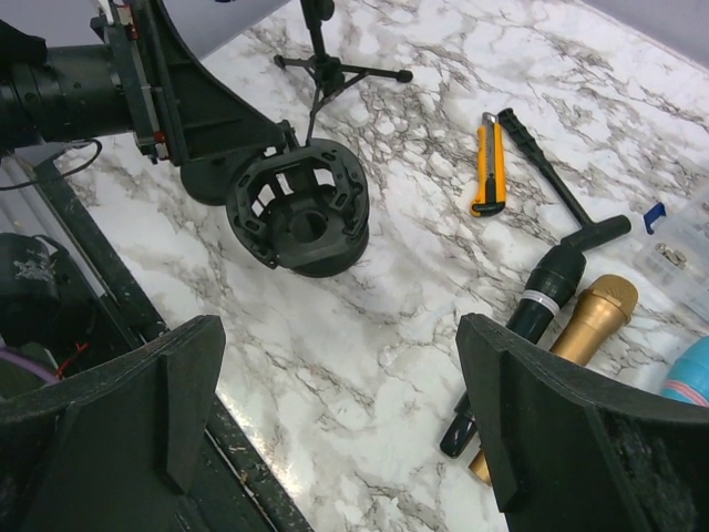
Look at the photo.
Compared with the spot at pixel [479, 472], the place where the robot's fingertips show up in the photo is higher.
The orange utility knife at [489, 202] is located 38.2cm from the end effector's fingertips.
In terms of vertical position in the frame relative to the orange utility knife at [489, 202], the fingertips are further down.
